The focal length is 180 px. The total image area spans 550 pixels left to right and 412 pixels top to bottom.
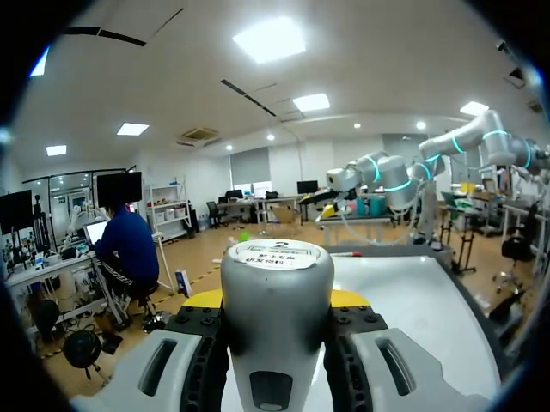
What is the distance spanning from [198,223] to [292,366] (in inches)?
215.31

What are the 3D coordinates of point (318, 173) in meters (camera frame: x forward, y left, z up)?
(5.083, -1.116, 1.117)

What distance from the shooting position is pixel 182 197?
15.171ft

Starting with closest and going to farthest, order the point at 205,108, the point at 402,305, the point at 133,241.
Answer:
the point at 402,305
the point at 133,241
the point at 205,108

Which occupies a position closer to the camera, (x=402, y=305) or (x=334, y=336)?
(x=334, y=336)

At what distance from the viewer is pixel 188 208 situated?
4.605m

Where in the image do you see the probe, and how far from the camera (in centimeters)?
(275, 342), 6.4 centimeters

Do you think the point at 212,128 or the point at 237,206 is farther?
the point at 237,206

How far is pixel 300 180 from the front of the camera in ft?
17.274

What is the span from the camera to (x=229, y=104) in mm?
2672

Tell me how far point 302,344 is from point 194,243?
436.8 centimetres

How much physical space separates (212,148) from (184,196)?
5.322ft

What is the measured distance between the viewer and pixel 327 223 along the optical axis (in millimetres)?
1580

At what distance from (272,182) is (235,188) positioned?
4.488 ft

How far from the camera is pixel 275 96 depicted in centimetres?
262.9

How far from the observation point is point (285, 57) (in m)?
1.606

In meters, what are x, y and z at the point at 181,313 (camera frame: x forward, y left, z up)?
(0.066, 0.046, -0.047)

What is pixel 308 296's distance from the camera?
6.6 cm
